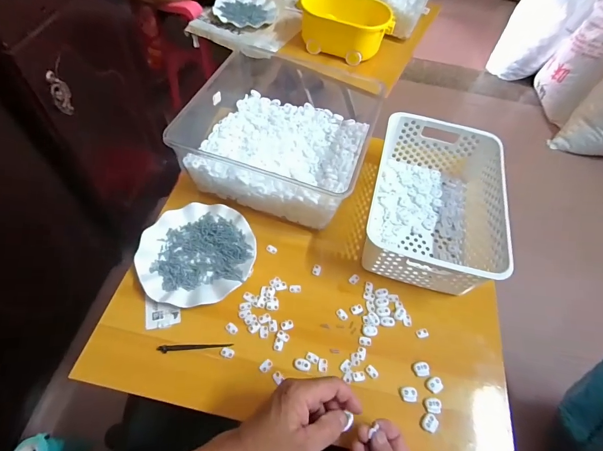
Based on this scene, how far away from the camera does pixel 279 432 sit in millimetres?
326

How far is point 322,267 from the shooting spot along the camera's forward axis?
570 millimetres

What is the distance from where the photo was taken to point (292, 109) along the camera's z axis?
703 mm

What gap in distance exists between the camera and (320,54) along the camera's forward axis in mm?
906

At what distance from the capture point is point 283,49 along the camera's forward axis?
91.0cm

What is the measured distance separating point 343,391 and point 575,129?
174.8 centimetres

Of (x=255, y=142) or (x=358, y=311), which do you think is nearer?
(x=358, y=311)

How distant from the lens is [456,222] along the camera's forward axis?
62.8cm

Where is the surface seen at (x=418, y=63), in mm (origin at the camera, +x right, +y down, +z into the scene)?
(580, -801, 1674)

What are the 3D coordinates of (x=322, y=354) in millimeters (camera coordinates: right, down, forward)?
(31, 189, 495)

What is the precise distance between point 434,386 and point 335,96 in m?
1.179

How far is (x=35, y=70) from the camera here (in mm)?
599

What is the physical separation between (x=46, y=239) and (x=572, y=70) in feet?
6.918

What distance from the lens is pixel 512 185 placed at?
1.705 meters

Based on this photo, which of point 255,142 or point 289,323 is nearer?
point 289,323

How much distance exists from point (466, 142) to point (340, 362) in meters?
0.462

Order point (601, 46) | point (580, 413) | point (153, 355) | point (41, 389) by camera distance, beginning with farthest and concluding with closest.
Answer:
1. point (601, 46)
2. point (41, 389)
3. point (580, 413)
4. point (153, 355)

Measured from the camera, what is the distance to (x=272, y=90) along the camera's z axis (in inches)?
43.23

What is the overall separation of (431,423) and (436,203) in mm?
371

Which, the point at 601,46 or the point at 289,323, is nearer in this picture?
the point at 289,323

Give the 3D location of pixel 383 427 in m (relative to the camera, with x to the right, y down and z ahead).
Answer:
(0.097, 0.239, 0.400)

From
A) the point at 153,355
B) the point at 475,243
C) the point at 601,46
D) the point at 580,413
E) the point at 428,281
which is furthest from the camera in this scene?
the point at 601,46

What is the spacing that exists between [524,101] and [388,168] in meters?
1.458
